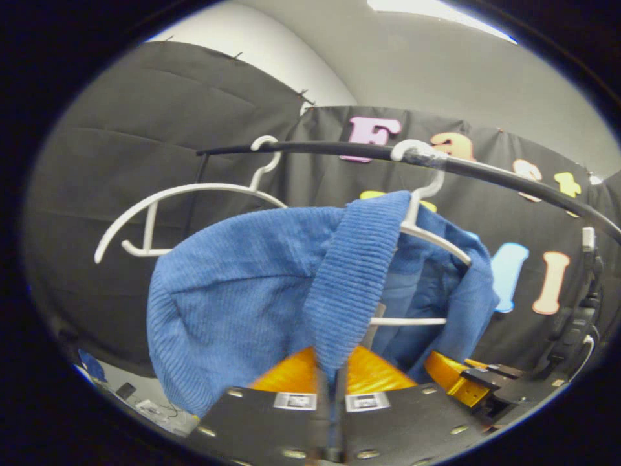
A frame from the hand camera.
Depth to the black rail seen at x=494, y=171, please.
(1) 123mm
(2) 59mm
(1) 123mm
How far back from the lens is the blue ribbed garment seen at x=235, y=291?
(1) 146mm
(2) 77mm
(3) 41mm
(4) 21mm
(1) 146mm
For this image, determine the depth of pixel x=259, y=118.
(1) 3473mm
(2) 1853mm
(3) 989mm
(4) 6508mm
(3) 989mm
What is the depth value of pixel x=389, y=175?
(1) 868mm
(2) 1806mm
(1) 868mm
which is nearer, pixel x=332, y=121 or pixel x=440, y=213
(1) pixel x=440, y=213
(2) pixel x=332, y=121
(1) pixel x=440, y=213
